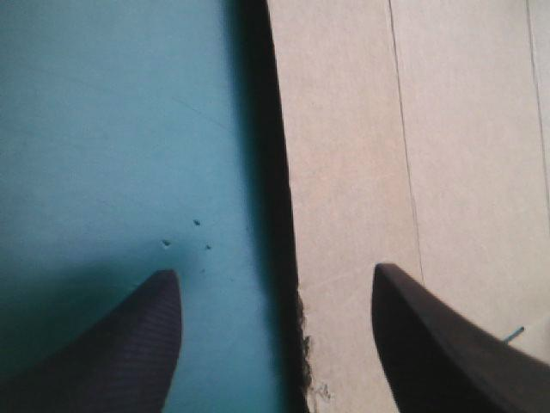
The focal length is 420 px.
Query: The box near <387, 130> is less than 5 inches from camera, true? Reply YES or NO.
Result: NO
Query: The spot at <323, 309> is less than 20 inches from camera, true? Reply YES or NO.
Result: YES
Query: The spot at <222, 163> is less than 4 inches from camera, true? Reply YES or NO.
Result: NO
